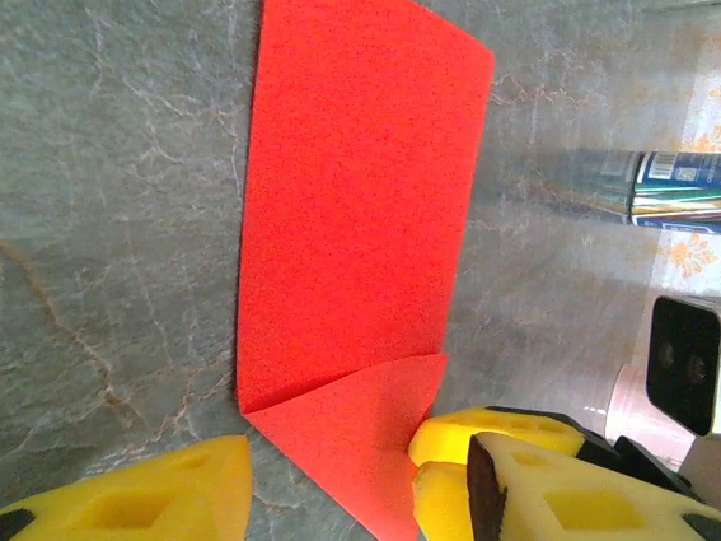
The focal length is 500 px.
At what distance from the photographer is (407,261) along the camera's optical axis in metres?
0.160

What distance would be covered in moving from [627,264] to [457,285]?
36.3 centimetres

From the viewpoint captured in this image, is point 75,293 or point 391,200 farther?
point 391,200

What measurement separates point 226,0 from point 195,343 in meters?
0.068

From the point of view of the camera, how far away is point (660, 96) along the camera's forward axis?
0.461 m

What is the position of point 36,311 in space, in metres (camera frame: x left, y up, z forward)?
(0.052, -0.006, 0.078)

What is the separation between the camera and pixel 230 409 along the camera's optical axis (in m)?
0.115

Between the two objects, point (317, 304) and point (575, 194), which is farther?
point (575, 194)

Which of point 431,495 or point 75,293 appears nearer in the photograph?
point 75,293

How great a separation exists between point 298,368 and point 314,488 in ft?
0.137

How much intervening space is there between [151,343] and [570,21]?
9.57 inches

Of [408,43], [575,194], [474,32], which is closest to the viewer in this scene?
[408,43]

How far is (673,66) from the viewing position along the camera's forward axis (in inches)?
18.94

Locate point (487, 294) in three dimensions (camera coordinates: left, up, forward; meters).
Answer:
(-0.056, -0.011, 0.223)

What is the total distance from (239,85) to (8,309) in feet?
0.192

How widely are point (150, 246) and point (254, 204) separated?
0.084 ft

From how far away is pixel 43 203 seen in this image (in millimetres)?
77

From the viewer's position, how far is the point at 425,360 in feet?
0.591

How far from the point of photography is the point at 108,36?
0.261 feet

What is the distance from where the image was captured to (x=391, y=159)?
0.144 m

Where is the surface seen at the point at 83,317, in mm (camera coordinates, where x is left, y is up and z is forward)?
(47, -8, 85)

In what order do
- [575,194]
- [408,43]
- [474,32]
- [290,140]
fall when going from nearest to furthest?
[290,140], [408,43], [474,32], [575,194]

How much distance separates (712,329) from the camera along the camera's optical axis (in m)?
0.156
